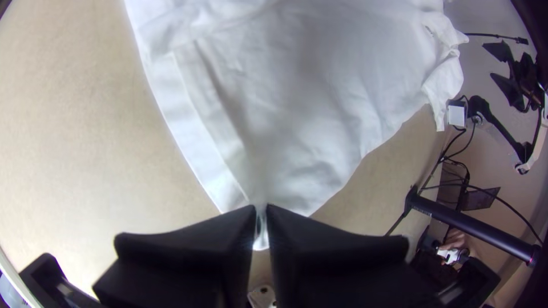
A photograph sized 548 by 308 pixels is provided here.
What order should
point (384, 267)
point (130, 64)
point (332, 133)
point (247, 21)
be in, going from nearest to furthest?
point (384, 267), point (130, 64), point (247, 21), point (332, 133)

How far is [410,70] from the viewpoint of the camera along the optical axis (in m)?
0.214

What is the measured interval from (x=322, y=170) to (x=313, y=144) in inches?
1.02

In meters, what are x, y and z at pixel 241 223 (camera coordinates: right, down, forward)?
(-0.007, 0.025, 0.073)

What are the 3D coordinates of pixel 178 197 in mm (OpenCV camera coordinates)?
(-57, 28, 129)

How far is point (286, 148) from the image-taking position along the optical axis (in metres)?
0.148

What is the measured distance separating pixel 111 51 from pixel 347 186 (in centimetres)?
24.4

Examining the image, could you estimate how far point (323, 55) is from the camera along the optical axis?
0.149 m

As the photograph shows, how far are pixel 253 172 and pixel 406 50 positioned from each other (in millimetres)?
296

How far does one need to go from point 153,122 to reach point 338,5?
201 mm

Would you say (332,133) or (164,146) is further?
(332,133)

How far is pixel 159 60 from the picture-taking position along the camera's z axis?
0.342 ft

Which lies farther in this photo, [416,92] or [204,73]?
[416,92]

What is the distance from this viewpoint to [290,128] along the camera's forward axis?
0.478 feet

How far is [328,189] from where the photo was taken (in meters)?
0.174

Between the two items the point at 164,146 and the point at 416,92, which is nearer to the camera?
the point at 164,146

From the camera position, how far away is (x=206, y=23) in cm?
10.5

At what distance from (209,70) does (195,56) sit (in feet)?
0.046

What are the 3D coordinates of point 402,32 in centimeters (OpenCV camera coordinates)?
(21.8, -19.2, 19.5)

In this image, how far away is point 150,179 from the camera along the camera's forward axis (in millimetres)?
119

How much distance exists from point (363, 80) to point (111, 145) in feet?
0.749

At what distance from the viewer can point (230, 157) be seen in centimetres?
13.2

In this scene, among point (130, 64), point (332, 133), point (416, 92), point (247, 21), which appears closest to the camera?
point (130, 64)
